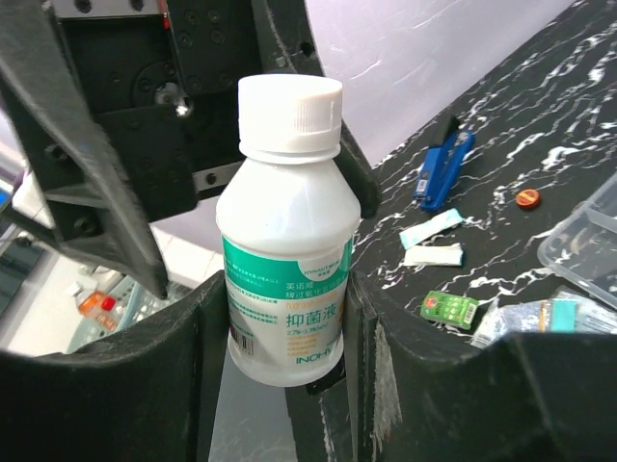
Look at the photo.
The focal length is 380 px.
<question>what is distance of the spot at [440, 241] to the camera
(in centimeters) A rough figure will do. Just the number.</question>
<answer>53</answer>
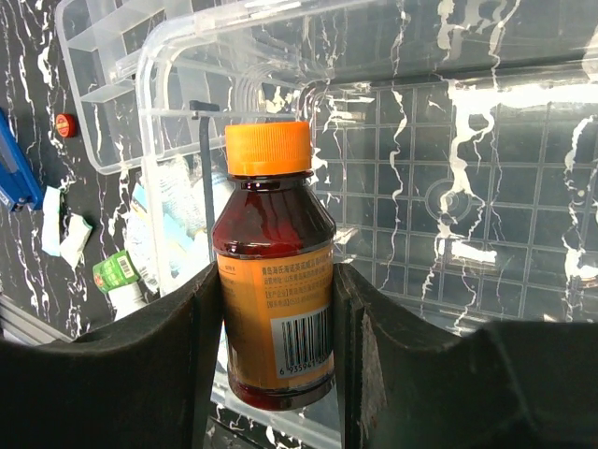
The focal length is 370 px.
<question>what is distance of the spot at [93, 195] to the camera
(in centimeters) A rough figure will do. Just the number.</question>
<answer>41</answer>
